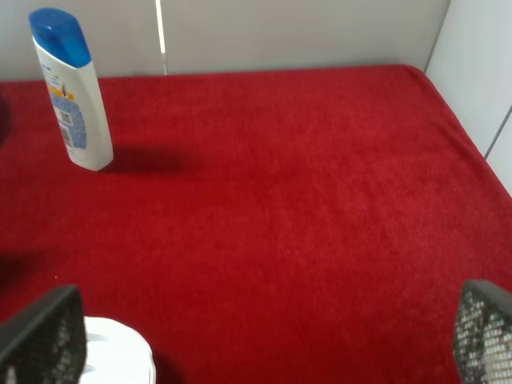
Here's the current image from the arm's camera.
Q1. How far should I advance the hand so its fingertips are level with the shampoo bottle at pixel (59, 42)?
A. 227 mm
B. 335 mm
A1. B. 335 mm

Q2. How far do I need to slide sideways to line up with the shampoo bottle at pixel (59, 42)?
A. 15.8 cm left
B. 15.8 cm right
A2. A. 15.8 cm left

